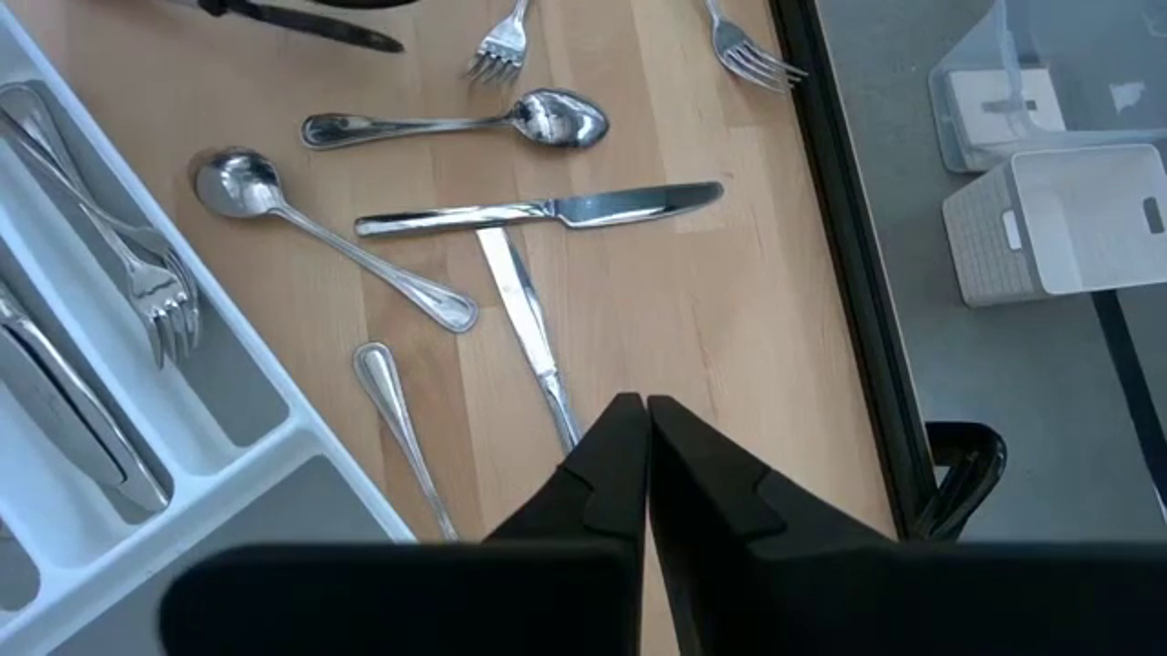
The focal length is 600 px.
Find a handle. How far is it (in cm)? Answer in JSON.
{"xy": [374, 365], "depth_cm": 32.4}
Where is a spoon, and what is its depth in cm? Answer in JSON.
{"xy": [232, 172], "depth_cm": 32.5}
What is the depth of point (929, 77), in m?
1.456
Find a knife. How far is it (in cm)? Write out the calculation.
Position in the image: (629, 206)
Endpoints: (358, 234), (719, 197)
Size in pixels = sqrt((719 - 358)^2 + (234 - 197)^2) = 363 px
Physical size: about 21.9 cm
Distance = focal length * physical size / size in pixels = 600 * 21.9 / 363 = 36.2 cm
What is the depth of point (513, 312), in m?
0.343
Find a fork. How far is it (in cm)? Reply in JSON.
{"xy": [500, 57], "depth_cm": 36.7}
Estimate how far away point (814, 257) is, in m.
0.380
